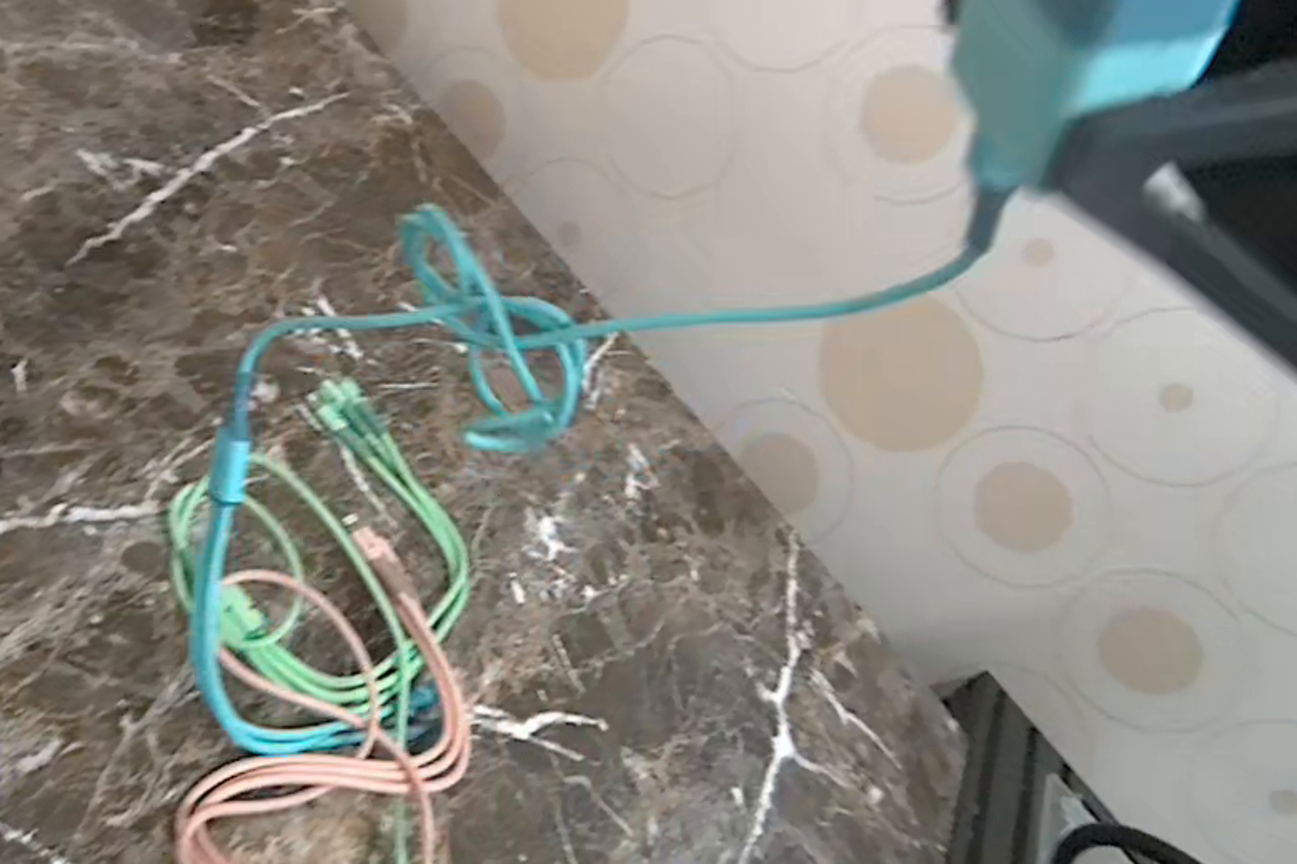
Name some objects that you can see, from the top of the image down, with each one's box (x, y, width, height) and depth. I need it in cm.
- blue cable: [188, 186, 821, 570], 65.4 cm
- green cable: [166, 378, 309, 358], 52.4 cm

